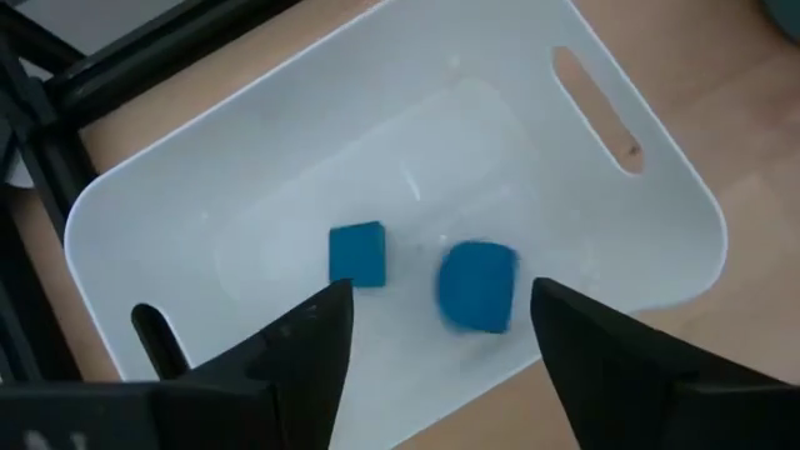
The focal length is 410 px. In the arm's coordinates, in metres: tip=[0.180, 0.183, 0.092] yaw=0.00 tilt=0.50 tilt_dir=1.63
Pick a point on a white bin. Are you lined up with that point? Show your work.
White bin: at (626, 225)
Going straight down, the gripper lands at: (430, 294)
Error right in the picture ≈ 0.094 m
Error up in the picture ≈ 0.033 m
Picture right, in the arm's axes = (cos(yaw), sin(yaw)) = (cos(0.00), sin(0.00)) = (1.000, 0.000)
Picture up, in the arm's axes = (-sin(yaw), cos(yaw)) = (0.000, 1.000)
Move = error right × picture right + error up × picture up = 0.094 × (1.000, 0.000) + 0.033 × (0.000, 1.000) = (0.094, 0.033) m
Target = tip + move = (0.180, 0.183) + (0.094, 0.033) = (0.274, 0.216) m
Length of the move = √(0.094² + 0.033²) = 0.100 m
Lined up (within 0.02 m)? 0.100 ≥ 0.02, so no
